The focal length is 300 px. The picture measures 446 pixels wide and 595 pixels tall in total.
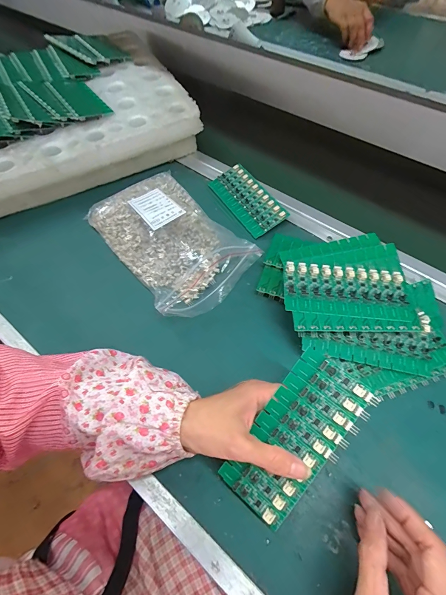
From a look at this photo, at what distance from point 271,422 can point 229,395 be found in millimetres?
43

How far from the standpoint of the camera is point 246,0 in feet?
2.923

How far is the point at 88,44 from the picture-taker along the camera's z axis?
0.640 m

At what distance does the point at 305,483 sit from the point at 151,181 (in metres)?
0.442

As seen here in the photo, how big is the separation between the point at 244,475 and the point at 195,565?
0.205 meters

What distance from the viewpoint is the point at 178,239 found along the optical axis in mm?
434

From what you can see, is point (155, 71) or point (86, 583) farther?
point (155, 71)

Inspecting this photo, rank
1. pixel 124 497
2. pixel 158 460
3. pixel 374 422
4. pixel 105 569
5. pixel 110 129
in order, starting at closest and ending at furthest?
pixel 158 460 → pixel 374 422 → pixel 105 569 → pixel 124 497 → pixel 110 129

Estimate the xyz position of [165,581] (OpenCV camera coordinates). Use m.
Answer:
(-0.069, 0.340, 0.355)

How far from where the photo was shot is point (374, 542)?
0.708 ft

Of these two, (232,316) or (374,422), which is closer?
(374,422)

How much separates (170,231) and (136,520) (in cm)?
38.9

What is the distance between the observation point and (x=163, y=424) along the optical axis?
25.5 cm

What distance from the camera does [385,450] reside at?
0.301 meters

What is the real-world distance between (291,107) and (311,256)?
1.320 ft

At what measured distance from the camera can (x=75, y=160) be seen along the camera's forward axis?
0.457 metres

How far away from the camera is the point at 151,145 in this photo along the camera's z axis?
0.478 meters

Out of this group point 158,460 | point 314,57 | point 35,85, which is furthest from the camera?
point 314,57

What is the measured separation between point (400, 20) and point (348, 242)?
865 mm

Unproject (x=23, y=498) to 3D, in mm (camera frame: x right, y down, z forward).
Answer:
(-618, 623, 919)

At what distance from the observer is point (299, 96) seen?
1.895 feet

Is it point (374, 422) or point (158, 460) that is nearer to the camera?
point (158, 460)

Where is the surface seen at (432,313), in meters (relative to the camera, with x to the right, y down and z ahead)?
(0.252, 0.019, 0.355)
